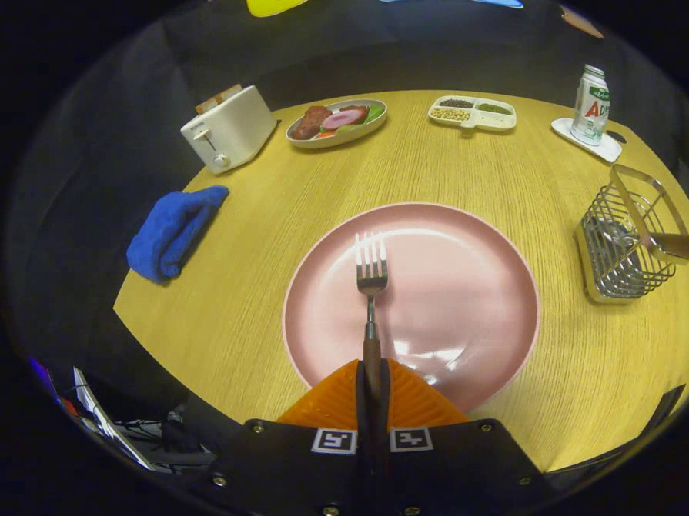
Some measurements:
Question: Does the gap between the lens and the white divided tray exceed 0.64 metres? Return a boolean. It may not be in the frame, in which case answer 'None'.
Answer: false

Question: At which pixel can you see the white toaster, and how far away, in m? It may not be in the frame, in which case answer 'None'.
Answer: [229, 128], 0.38 metres

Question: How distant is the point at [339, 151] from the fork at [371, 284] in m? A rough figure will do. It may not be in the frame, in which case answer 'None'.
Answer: roughly 0.30 metres

